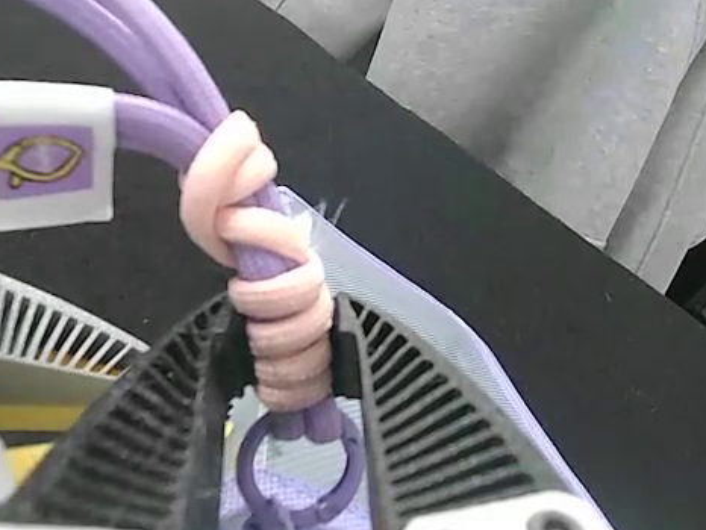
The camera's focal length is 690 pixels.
Query: how far apart the white label at (0, 153) and the surface at (282, 271)
Report lengths in inches.
Result: Roughly 1.9 inches.
Query: Compute the depth of the white label at (0, 153) in camera coordinates. Report lengths in inches.
Result: Roughly 4.2 inches.
Query: Depth-wise, the surface at (588, 200) or the surface at (181, 408): which comes first?
Result: The surface at (181, 408).
Query: Depth to the surface at (155, 470), please. Report lengths in inches.
Result: Roughly 3.4 inches.
Query: Compare the depth of the surface at (323, 218) and the surface at (87, 134); which is closer to the camera?
Result: The surface at (87, 134).
